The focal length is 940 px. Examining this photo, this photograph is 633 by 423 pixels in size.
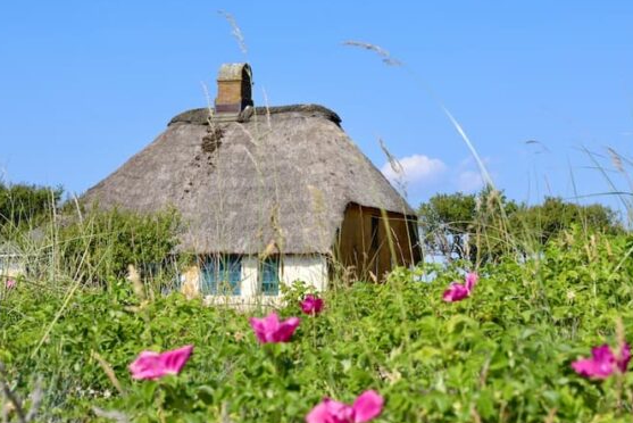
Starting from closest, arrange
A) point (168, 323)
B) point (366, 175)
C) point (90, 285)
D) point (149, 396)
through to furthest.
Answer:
point (149, 396), point (168, 323), point (90, 285), point (366, 175)

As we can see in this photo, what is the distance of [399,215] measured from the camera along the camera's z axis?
2160 cm

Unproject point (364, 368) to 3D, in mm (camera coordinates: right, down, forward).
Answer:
(155, 512, 3040)

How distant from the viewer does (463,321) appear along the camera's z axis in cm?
278

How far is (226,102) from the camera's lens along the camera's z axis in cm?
2221

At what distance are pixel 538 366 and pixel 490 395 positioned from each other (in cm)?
24

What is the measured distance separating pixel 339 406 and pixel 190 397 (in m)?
0.68

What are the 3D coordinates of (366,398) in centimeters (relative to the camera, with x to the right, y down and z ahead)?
(12, 45, 224)

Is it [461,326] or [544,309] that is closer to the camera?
[461,326]

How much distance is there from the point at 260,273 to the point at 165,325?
1.99 ft

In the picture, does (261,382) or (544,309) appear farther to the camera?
(544,309)

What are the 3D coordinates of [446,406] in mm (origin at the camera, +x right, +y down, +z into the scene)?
(315, 474, 2273)

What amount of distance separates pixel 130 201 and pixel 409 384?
18320 millimetres

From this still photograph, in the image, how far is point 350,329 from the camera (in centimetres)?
413

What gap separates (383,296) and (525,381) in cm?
221

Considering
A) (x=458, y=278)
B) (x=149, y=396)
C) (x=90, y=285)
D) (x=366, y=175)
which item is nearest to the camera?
(x=149, y=396)

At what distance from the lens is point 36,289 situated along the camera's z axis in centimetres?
533

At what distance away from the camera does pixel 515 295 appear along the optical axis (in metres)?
4.08

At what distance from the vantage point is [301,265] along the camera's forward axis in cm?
1788

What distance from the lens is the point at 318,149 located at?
20.9 m

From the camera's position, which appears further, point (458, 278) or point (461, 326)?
point (458, 278)

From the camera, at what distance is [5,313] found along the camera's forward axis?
15.6 feet

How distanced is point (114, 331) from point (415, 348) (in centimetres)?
163
